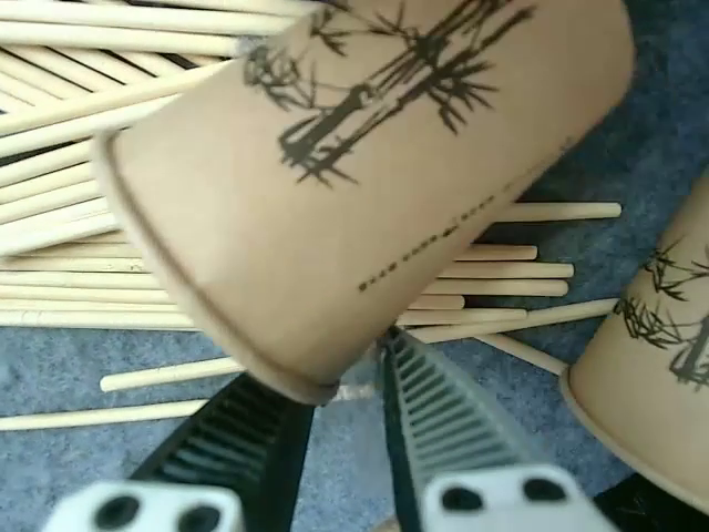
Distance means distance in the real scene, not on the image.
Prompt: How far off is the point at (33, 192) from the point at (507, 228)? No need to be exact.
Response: 16 centimeters

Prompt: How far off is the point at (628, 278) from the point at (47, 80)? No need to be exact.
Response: 20 centimeters

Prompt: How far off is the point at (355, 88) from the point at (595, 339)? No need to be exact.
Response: 12 centimeters

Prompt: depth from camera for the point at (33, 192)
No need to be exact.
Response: 17 centimeters

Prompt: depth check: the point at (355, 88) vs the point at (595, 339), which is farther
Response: the point at (595, 339)

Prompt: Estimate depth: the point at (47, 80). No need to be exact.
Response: 16 centimeters

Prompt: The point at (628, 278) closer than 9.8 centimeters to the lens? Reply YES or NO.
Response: NO

